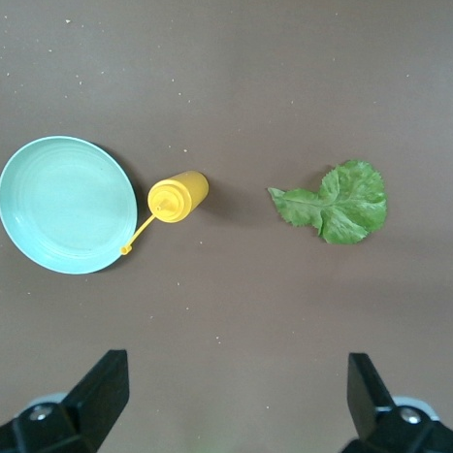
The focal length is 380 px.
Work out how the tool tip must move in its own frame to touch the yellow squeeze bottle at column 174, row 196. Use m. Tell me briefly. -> Approximately 0.084 m left, 0.062 m up and 0.241 m forward.
